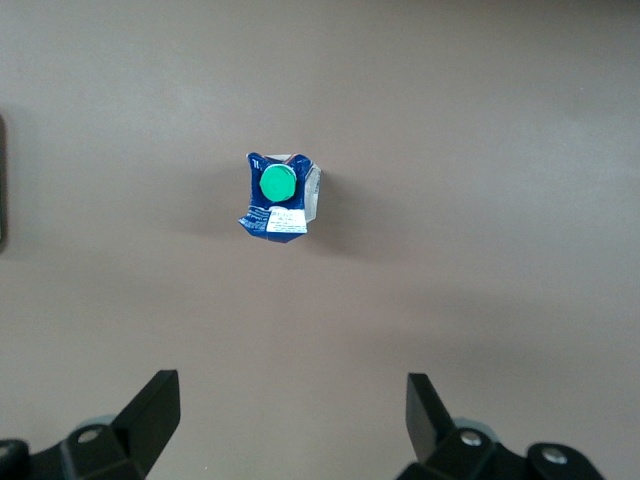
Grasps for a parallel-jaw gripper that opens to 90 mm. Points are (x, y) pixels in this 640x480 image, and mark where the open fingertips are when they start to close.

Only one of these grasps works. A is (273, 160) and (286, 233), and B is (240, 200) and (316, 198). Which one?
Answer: B

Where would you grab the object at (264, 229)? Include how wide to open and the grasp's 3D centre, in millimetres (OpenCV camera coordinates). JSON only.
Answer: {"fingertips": [[243, 195], [316, 199]], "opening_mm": 72, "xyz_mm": [-41, -43, 377]}

